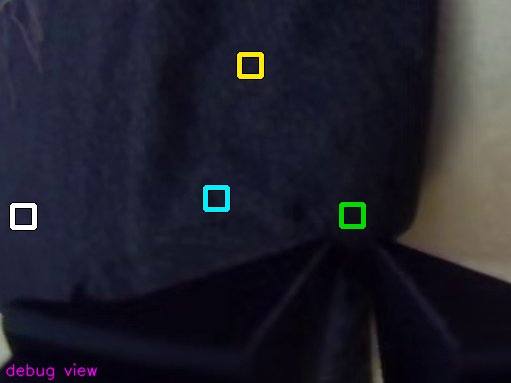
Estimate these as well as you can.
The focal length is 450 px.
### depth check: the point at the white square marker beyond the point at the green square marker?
Yes.

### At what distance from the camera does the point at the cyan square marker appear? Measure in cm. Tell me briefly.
Close to 13.9 cm.

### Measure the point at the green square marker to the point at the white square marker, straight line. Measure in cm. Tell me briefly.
Just about 21.9 cm.

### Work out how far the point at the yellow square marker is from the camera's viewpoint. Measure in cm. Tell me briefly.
12.2 cm.

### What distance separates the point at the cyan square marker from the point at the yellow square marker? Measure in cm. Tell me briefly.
Looks like 4.2 cm.

